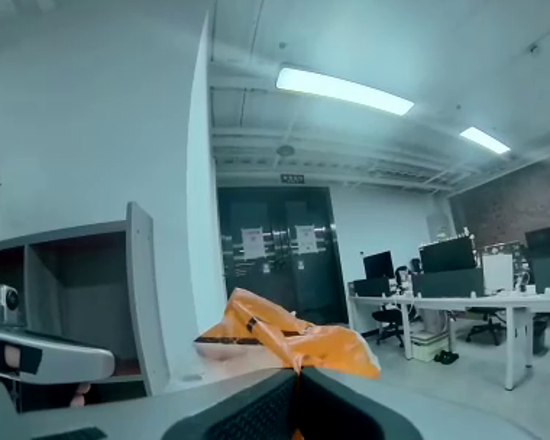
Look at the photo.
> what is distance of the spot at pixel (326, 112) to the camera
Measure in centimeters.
From the lens, the spot at pixel (326, 112) is about 229.7 cm away.
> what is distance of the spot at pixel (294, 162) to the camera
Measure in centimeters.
From the lens, the spot at pixel (294, 162) is about 336.8 cm away.
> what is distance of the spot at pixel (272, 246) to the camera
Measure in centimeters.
From the lens, the spot at pixel (272, 246) is about 340.6 cm away.
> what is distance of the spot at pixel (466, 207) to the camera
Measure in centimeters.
From the lens, the spot at pixel (466, 207) is about 354.3 cm away.
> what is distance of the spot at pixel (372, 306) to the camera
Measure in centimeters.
From the lens, the spot at pixel (372, 306) is about 316.5 cm away.
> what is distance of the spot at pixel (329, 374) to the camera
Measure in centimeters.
From the lens, the spot at pixel (329, 374) is about 8.8 cm away.
